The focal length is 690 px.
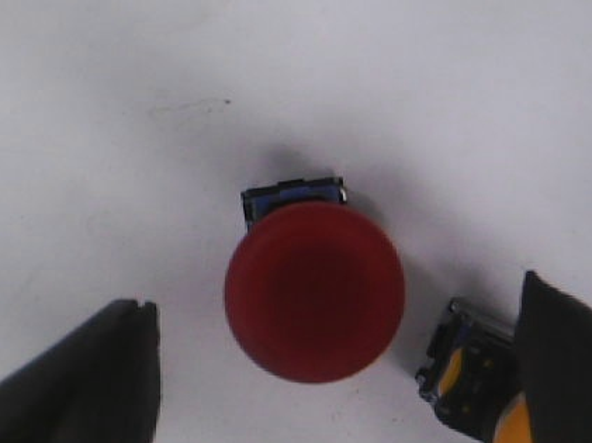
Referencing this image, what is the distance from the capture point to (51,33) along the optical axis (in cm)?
21.1

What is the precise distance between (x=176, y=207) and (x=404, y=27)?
9.2cm

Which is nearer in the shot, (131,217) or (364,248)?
(364,248)

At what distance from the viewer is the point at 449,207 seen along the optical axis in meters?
0.224

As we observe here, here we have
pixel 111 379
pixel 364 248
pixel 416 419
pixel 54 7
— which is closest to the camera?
pixel 111 379

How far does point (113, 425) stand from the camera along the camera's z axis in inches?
3.81

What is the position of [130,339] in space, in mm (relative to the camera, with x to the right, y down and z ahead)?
(-24, 17, 104)

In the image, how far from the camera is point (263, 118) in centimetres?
21.8

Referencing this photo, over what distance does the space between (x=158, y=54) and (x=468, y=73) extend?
0.099m

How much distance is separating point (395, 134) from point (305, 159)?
0.030m

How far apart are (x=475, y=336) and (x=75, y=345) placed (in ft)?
0.416

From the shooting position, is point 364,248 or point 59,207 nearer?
point 364,248

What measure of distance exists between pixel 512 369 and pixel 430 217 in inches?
2.18

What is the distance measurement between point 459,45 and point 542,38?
0.091 ft

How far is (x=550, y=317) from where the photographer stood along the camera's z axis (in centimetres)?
10.9

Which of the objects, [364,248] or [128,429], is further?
[364,248]

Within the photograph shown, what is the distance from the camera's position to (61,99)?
0.702ft

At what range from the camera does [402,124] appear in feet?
0.721

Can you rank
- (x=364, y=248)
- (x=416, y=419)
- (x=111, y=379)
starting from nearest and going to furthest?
(x=111, y=379) → (x=364, y=248) → (x=416, y=419)

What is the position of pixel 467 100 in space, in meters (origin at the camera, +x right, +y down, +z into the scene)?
(0.056, -0.039, 0.220)

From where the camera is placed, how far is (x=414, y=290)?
0.745ft

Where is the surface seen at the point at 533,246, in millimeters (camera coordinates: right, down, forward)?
(79, 8, 227)

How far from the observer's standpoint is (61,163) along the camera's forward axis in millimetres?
216
